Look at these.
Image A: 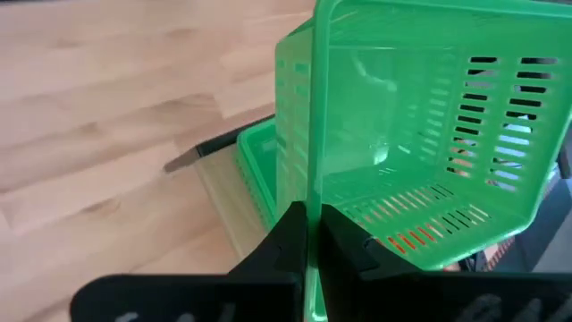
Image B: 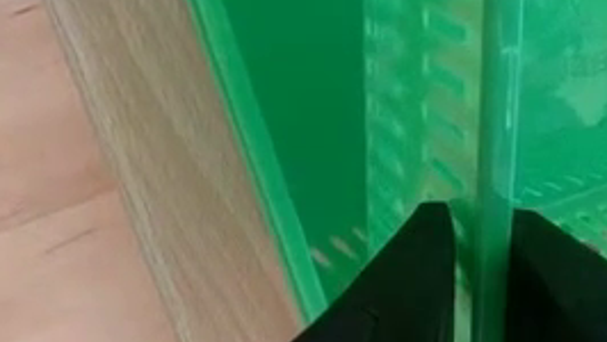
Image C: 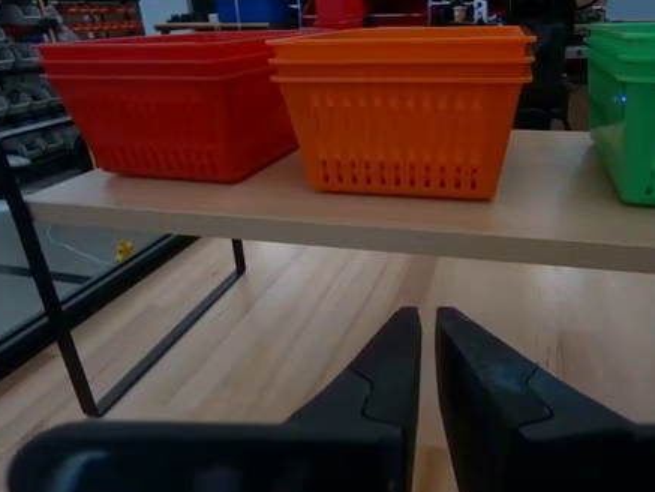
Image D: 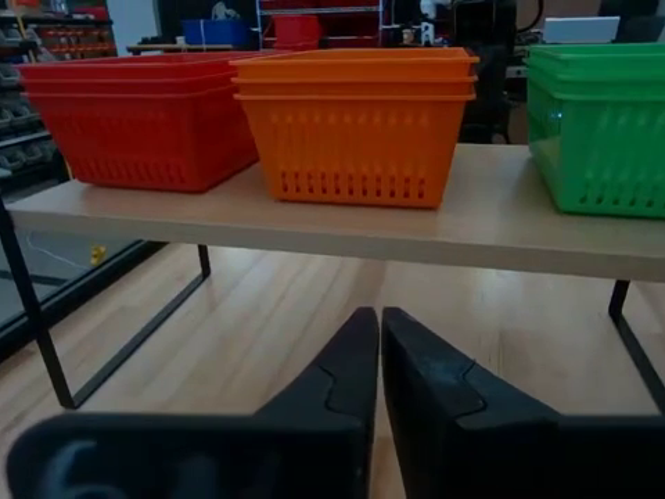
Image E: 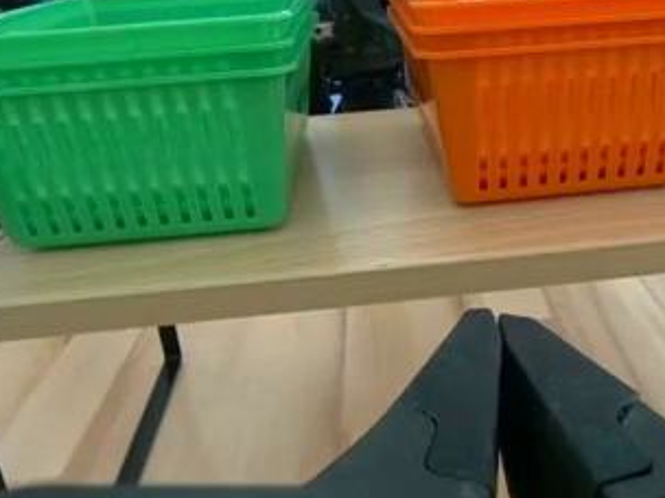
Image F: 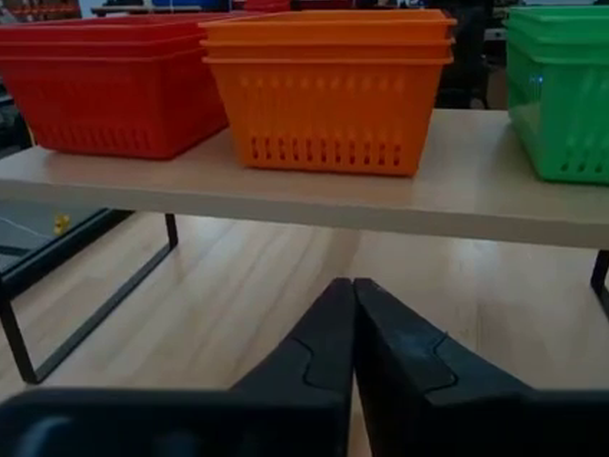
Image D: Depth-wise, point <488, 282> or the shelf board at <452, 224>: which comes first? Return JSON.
{"value": "shelf board at <452, 224>"}
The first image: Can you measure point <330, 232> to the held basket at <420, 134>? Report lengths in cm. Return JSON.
{"value_cm": 18.2}
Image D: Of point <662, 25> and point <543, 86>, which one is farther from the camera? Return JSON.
{"value": "point <662, 25>"}
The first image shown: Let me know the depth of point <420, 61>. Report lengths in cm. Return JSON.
{"value_cm": 21.1}
